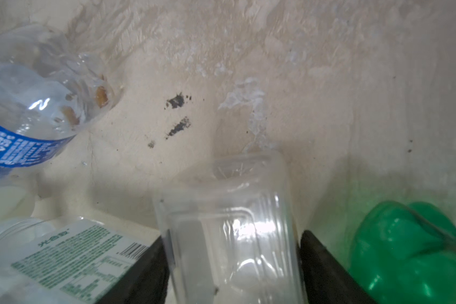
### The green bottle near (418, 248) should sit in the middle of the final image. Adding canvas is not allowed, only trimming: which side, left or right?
left

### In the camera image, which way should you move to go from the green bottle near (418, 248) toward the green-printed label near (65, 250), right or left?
left

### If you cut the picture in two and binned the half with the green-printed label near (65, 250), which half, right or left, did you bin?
left

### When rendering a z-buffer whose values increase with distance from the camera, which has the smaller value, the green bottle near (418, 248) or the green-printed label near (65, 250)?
the green bottle

